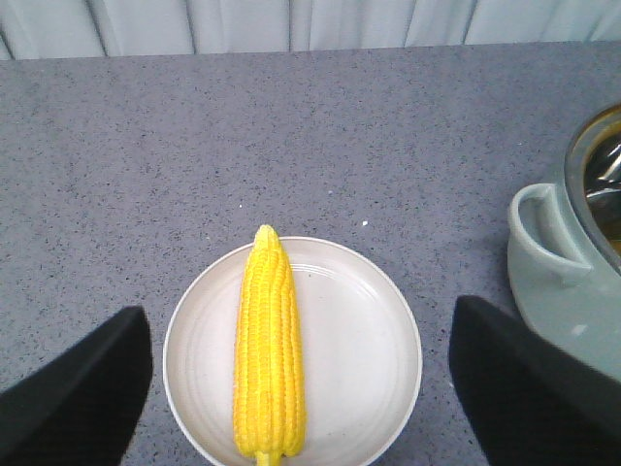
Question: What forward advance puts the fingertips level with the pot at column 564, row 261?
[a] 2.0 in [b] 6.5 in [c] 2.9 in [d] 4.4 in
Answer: b

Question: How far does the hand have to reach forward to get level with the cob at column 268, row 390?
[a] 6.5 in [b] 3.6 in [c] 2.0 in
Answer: a

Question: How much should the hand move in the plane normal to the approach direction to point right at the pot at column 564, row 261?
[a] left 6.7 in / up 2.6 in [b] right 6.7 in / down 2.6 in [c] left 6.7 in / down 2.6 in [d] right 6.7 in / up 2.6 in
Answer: b

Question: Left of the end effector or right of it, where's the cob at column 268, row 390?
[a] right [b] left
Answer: b

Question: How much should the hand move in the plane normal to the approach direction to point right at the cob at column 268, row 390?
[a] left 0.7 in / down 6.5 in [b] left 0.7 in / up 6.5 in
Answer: a

